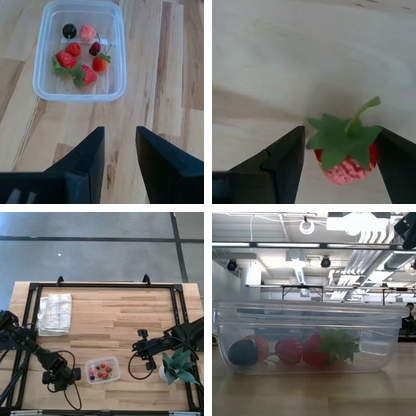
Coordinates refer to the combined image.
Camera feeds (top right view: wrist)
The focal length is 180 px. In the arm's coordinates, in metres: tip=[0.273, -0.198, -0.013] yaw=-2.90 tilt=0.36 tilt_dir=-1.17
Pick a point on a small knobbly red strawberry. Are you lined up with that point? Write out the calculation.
Small knobbly red strawberry: pixel (348, 161)
Going straight down, the gripper lands at: (343, 135)
Offset right in the image ≈ 0.001 m
Offset up in the image ≈ -0.011 m
Image right, in the arm's axes = (cos(yaw), sin(yaw)) = (cos(-2.90), sin(-2.90)) = (-0.971, -0.239)
Image up, in the arm's axes = (-sin(yaw), cos(yaw)) = (0.239, -0.971)
Move = offset right × image right + offset up × image up = 0.001 × (-0.971, -0.239) + (-0.011) × (0.239, -0.971) = (-0.004, 0.010) m
New position = tip + move = (0.273, -0.198) + (-0.004, 0.010) = (0.269, -0.188) m
Length of the move = √((-0.004)² + 0.010²) = 0.011 m
Lined up (within 0.02 m)? 0.011 < 0.02, so yes
